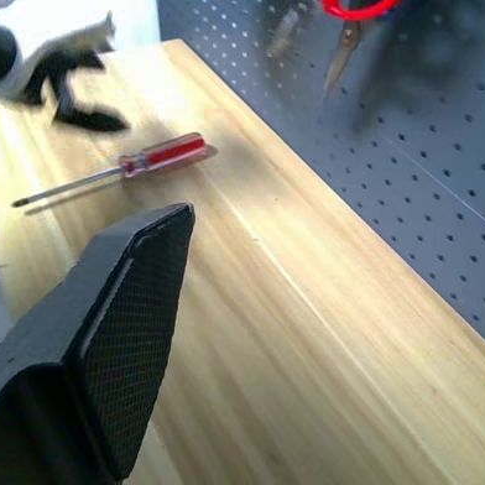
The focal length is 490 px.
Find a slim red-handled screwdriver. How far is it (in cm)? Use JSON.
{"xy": [189, 145], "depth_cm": 49.7}
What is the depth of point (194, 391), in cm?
32.7
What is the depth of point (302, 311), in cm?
37.9
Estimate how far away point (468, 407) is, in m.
0.335
